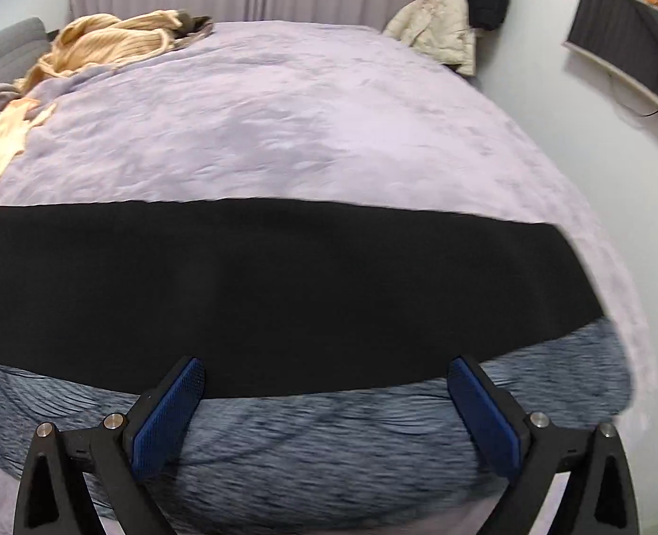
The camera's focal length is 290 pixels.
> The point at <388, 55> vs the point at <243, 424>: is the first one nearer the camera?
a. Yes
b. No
b
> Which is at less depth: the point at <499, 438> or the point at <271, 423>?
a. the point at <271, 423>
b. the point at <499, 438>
b
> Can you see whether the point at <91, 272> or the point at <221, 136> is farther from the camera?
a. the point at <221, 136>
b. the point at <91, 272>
a
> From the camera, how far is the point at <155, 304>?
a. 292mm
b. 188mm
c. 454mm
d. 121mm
d
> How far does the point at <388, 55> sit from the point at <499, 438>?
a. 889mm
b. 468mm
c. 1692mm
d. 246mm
a
